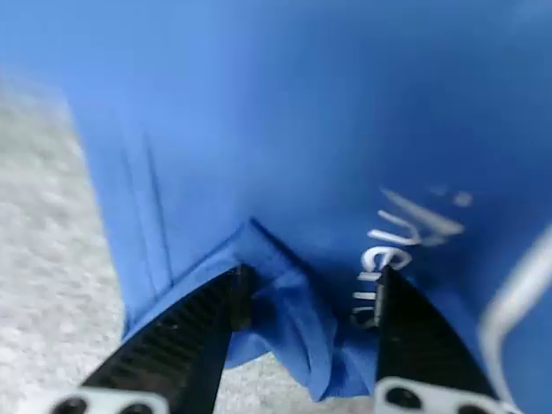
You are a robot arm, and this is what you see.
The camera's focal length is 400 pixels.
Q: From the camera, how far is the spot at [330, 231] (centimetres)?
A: approx. 12cm
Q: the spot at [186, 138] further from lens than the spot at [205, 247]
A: nope
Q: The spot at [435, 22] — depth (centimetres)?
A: approx. 8cm
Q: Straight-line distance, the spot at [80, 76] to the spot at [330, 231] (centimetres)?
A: approx. 8cm
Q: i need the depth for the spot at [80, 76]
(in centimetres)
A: approx. 9cm
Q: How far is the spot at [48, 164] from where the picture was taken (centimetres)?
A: approx. 11cm
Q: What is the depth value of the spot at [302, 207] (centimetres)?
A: approx. 11cm
